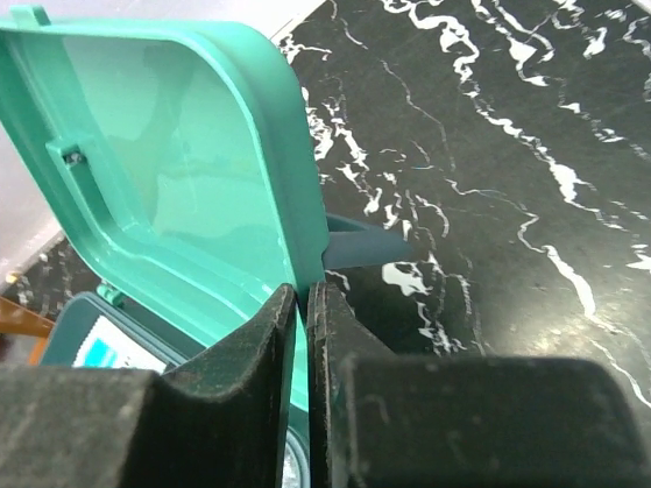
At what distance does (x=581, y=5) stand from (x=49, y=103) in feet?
1.176

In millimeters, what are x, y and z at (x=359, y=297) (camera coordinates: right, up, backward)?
(25, -40, -344)

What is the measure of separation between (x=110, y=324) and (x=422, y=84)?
0.297 meters

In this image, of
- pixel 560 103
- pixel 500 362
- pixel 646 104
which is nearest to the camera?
pixel 500 362

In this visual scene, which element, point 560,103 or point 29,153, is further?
point 560,103

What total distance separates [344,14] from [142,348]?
35.0 cm

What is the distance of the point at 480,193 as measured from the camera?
0.321 m

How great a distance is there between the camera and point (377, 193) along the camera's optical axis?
362mm

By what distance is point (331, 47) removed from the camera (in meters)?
0.433

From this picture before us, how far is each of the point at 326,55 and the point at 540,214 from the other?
0.829 ft

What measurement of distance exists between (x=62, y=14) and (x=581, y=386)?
512mm

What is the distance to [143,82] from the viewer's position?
195mm

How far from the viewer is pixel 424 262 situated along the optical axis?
1.072 ft

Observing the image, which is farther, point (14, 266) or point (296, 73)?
point (14, 266)

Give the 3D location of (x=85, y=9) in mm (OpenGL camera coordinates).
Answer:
(-222, 216, -418)

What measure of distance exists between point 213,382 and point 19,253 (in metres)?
0.647

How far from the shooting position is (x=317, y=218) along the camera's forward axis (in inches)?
5.52

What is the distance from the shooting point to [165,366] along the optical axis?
10.88 inches

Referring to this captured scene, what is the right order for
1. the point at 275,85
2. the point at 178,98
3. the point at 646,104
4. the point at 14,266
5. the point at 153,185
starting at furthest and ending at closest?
the point at 14,266, the point at 646,104, the point at 153,185, the point at 178,98, the point at 275,85

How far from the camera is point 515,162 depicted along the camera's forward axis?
1.035ft

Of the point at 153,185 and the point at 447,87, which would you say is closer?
the point at 153,185

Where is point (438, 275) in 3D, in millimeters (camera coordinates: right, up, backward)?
(79, -22, -320)

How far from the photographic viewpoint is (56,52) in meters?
0.226
